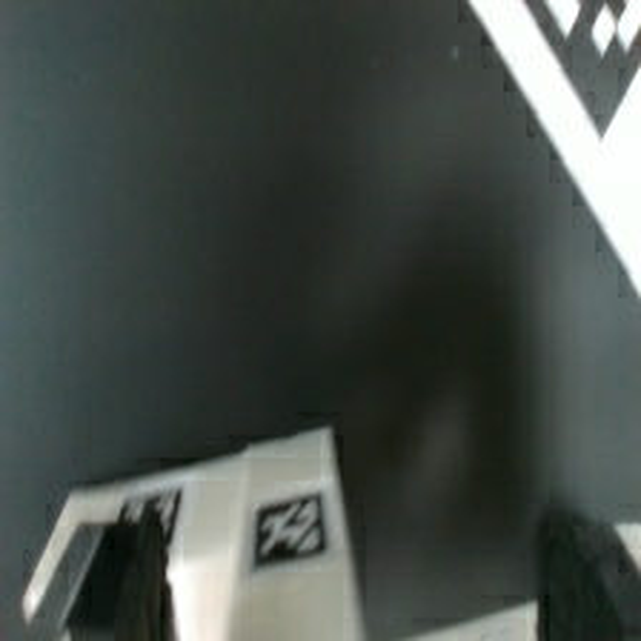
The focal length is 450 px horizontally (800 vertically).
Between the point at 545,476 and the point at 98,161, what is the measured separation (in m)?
0.169

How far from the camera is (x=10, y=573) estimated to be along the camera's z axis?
16.1cm

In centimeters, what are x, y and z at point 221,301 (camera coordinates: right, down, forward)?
(-3.5, -0.3, 15.3)

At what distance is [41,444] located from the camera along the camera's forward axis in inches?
6.10

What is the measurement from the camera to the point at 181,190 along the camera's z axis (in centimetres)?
14.7

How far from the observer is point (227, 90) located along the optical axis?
144 mm

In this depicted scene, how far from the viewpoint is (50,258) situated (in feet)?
0.481

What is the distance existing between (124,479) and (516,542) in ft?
0.480

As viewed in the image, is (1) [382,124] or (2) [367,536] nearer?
(1) [382,124]

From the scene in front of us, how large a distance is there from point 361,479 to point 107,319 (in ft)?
0.307

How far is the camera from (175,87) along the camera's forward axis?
14.3cm

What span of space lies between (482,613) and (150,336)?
138 mm

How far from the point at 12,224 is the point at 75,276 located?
0.068 ft

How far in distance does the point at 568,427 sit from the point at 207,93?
0.145 m

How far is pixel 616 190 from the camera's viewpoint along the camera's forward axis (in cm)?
15.8

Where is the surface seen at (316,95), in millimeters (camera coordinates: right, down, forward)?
(-3, -40, 146)

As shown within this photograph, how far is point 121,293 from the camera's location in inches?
5.91

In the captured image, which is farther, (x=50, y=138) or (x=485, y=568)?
(x=485, y=568)

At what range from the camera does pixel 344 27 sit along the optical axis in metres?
0.144

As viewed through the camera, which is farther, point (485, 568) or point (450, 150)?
point (485, 568)

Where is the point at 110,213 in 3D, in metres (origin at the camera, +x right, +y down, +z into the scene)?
(-0.069, -0.019, 0.146)
